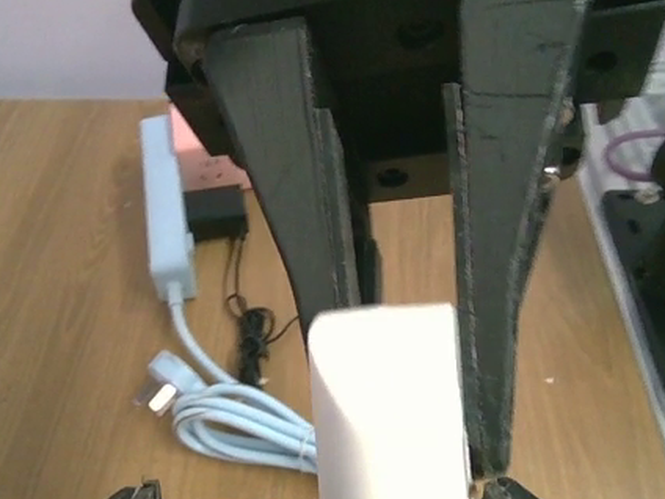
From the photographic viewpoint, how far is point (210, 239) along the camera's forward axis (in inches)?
19.60

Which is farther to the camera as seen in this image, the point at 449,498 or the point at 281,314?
the point at 281,314

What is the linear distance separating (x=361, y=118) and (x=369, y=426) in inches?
3.75

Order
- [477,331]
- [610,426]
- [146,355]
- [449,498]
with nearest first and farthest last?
[449,498]
[477,331]
[610,426]
[146,355]

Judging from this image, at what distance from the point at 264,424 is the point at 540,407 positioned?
7.16 inches

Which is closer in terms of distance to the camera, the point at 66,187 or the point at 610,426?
the point at 610,426

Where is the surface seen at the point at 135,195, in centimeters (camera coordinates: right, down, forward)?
(-17.3, -4.7, 54.1)

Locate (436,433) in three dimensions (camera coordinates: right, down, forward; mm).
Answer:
(11, 19, 62)

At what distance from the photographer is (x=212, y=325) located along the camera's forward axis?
443 mm

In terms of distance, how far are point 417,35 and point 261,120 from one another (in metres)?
0.033

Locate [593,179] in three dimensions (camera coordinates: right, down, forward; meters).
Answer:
(0.229, -0.060, 0.553)

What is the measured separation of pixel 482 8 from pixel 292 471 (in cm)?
32.0

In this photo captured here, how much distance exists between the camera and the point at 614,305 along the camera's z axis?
0.457 m

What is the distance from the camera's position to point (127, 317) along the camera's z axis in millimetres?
448

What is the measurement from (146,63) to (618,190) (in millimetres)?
486

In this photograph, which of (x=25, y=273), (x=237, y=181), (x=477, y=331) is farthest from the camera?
(x=237, y=181)

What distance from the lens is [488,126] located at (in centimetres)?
9.8

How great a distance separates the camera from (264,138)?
0.107 m

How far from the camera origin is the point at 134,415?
392mm

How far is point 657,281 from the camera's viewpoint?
17.49 inches

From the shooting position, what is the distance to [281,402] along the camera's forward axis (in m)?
0.399

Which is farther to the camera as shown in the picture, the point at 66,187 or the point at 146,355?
the point at 66,187

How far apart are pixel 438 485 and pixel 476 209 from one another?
49 mm
